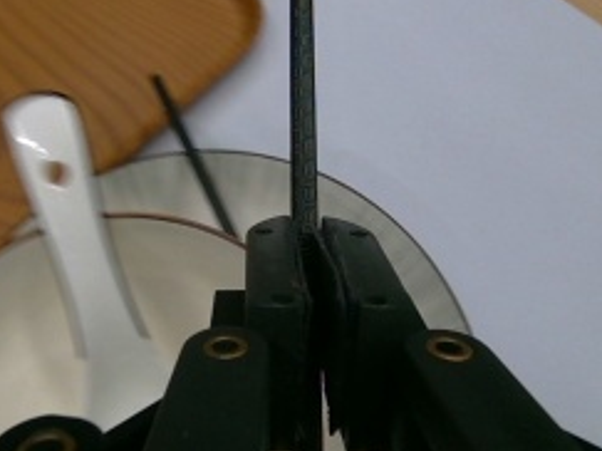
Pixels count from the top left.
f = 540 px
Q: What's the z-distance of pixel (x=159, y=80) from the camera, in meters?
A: 0.214 m.
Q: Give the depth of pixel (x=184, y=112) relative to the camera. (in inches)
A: 9.3 in.
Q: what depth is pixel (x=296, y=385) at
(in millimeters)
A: 78 mm.
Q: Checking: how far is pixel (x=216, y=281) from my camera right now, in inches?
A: 6.0 in.
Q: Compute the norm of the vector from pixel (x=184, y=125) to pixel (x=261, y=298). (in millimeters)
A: 171 mm.
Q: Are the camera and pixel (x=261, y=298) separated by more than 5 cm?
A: Yes.
